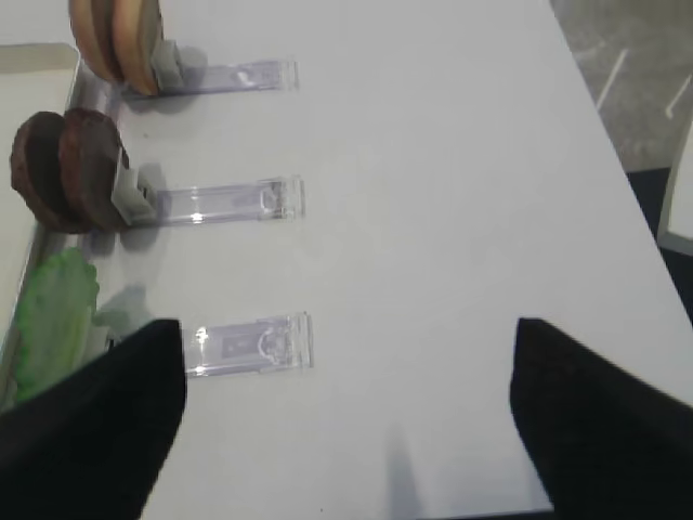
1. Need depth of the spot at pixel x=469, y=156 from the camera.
Somewhere near 18.1 inches.
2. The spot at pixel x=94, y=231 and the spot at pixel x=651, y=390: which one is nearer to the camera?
The spot at pixel x=651, y=390 is closer.
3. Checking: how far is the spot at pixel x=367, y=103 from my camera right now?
It's roughly 19.5 inches from the lens.
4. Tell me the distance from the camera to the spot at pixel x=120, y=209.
15.8 inches from the camera.
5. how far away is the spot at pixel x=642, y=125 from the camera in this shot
It's 57.9 inches away.
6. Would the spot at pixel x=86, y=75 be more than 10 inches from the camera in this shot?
Yes
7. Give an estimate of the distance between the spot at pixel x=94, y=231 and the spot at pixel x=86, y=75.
It comes to 6.9 inches.
